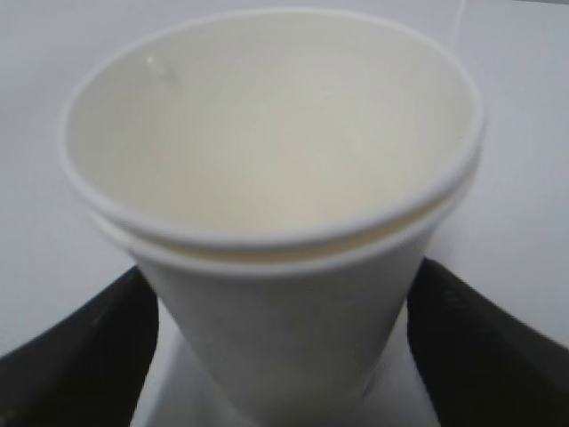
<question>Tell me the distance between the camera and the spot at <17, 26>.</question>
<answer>354 millimetres</answer>
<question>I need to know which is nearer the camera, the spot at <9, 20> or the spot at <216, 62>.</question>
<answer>The spot at <216, 62></answer>
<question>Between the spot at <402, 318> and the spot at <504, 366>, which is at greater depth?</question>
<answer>The spot at <402, 318></answer>
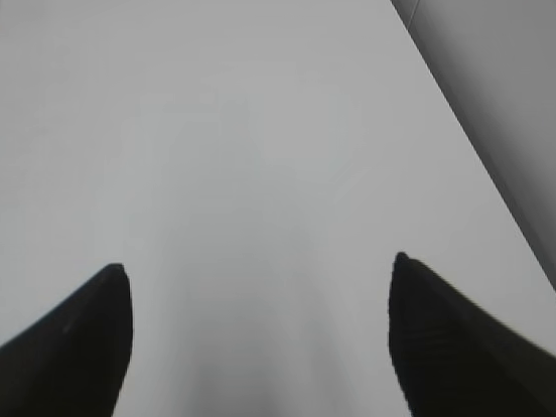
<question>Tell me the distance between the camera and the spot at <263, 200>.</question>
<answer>391 millimetres</answer>
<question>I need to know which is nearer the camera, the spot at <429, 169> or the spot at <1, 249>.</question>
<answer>The spot at <1, 249></answer>
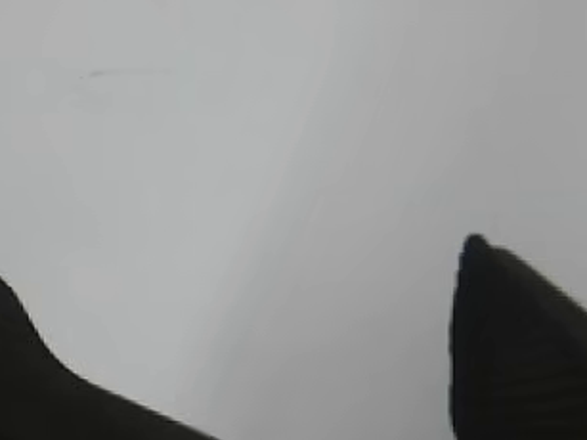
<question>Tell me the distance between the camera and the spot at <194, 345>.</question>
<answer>363 millimetres</answer>
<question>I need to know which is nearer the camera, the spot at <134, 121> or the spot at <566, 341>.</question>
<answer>The spot at <566, 341></answer>
